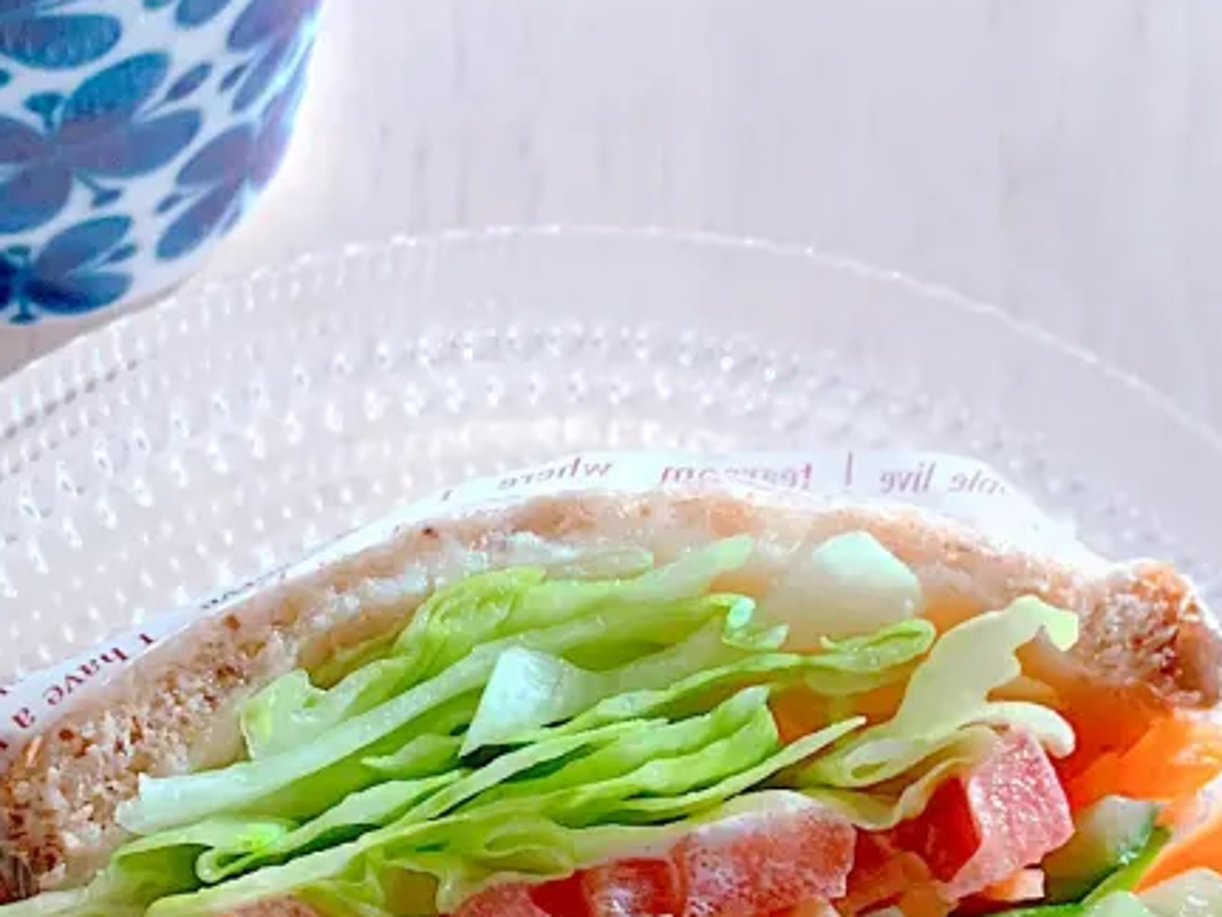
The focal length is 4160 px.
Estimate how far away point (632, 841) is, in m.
0.321
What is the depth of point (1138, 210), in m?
0.390
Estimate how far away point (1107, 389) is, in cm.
37.1
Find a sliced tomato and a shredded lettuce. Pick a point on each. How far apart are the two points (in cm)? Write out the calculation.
Sliced tomato: pixel (991, 819), depth ≈ 32.6 cm
Shredded lettuce: pixel (544, 754), depth ≈ 32.0 cm
Offset across the image ≈ 3.6 cm
Depth offset = 32.6 − 32.0 = 0.6 cm
Straight-line distance = √(offset across the image² + depth offset²) = √(3.6² + 0.6²) = 3.6 cm
